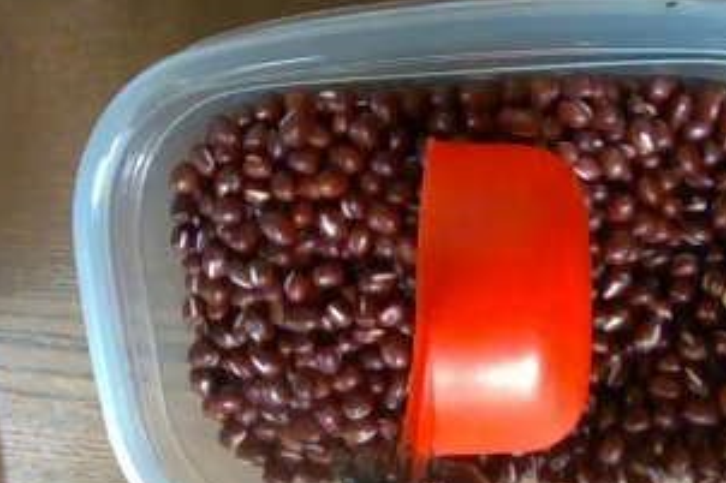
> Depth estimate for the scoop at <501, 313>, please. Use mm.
123 millimeters.
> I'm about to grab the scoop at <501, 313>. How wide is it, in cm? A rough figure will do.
3 centimeters.
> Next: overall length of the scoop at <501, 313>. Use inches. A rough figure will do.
2 inches.
